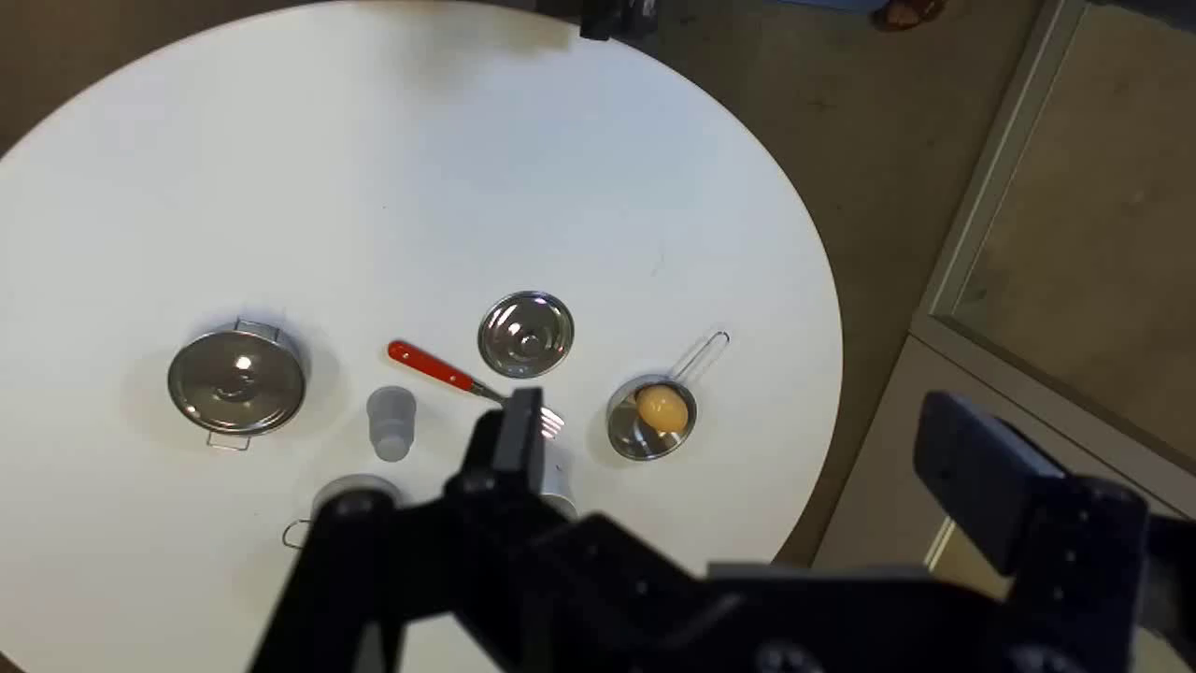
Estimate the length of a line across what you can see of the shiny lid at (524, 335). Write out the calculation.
Real size: about 8.9 cm
Edge pixels: (478, 335), (573, 335)
Size in the image = 573 - 478 = 95 px
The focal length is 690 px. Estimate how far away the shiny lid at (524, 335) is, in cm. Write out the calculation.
Depth = focal length * real size / size in the image = 690 * 8.9 / 95 = 64.6 cm
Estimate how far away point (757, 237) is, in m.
0.672
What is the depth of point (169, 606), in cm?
69.3
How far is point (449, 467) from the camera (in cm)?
70.2
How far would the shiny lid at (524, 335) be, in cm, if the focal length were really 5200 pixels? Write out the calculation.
Depth = focal length * real size / size in the image = 5200 * 8.9 / 95 = 487.2 cm
